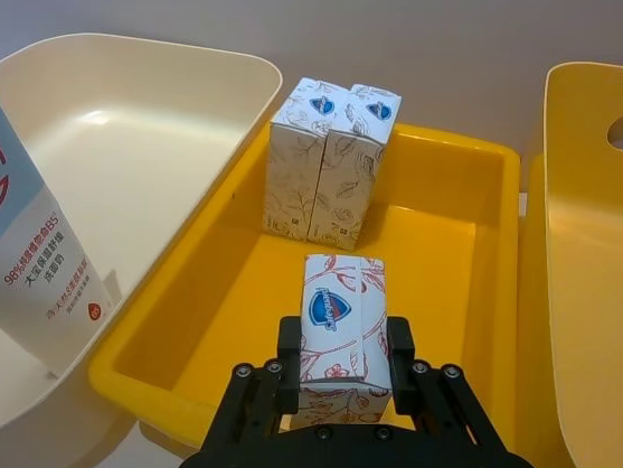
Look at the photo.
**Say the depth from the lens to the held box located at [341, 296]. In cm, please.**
Approx. 16.9 centimetres

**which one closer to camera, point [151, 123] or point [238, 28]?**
Point [238, 28]

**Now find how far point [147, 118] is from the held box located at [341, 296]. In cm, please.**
Approx. 36.4 centimetres

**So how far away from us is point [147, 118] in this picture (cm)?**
Approx. 45.2 centimetres

